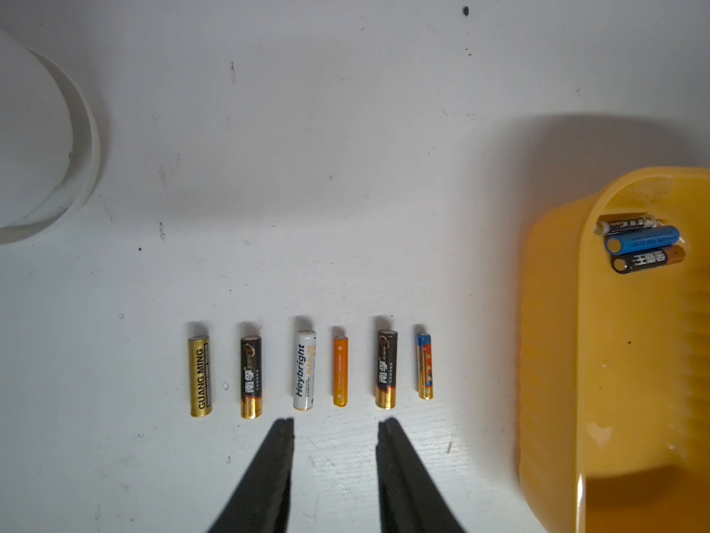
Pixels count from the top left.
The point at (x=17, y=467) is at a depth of 18.7 centimeters.
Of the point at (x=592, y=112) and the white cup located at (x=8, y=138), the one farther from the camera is the point at (x=592, y=112).
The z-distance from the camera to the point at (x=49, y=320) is 19.1 centimeters.
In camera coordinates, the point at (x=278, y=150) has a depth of 21.3 centimeters.
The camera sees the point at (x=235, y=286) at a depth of 20.8 centimeters.
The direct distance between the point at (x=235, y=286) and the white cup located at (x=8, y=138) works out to 13.5 centimeters.
